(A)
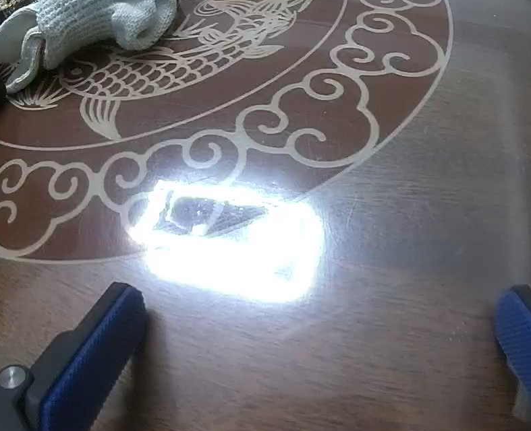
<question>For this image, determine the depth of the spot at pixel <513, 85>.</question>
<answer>Depth: 150mm.</answer>
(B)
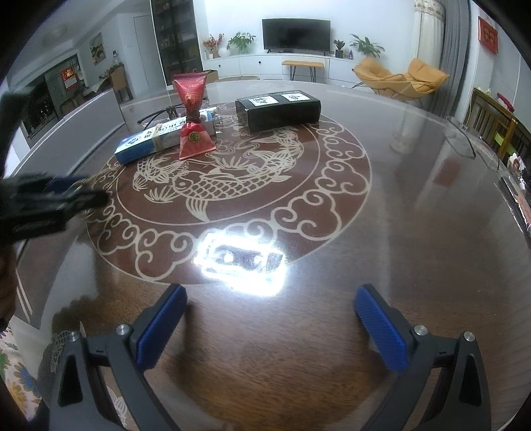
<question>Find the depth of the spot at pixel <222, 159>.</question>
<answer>Roughly 202mm.</answer>
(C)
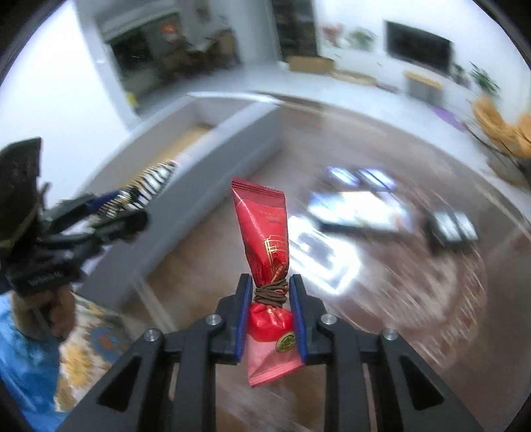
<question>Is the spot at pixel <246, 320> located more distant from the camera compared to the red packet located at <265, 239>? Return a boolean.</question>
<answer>false</answer>
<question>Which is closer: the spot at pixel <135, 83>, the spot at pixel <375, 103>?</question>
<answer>Looks like the spot at pixel <375, 103>.</answer>
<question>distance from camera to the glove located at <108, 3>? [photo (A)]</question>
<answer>Estimated at 168mm.</answer>
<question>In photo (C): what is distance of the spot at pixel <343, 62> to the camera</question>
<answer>It's roughly 1996mm from the lens.</answer>
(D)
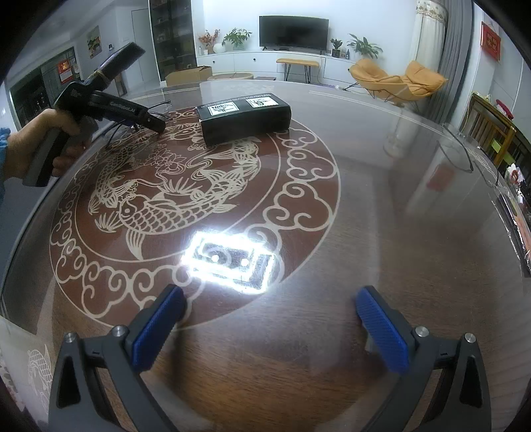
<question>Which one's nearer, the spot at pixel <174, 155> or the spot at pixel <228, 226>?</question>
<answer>The closer one is the spot at pixel <228, 226>.</answer>
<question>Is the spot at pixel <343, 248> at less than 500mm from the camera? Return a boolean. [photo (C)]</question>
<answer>true</answer>
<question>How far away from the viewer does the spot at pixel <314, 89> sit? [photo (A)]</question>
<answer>About 158mm from the camera.</answer>
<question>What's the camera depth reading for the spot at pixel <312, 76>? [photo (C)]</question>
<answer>2227mm from the camera.</answer>
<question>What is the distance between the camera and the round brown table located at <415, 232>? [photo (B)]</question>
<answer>Its depth is about 134mm.</answer>
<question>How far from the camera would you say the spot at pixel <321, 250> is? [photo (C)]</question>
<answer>260mm from the camera.</answer>
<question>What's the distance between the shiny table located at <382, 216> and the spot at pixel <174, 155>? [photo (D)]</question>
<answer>217mm or so.</answer>
